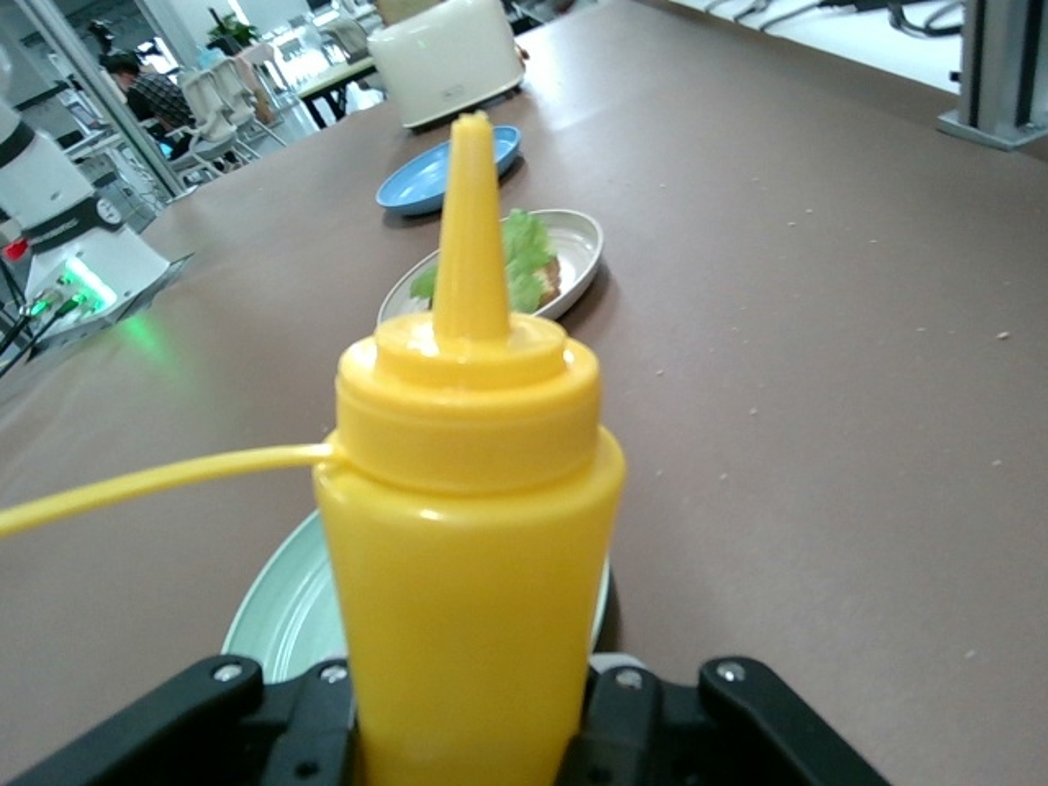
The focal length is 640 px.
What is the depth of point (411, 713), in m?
0.08
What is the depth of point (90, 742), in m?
0.09
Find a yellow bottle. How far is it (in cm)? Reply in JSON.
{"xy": [467, 498], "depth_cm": 7.3}
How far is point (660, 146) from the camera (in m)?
0.66
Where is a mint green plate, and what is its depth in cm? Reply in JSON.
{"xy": [285, 626], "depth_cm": 32.7}
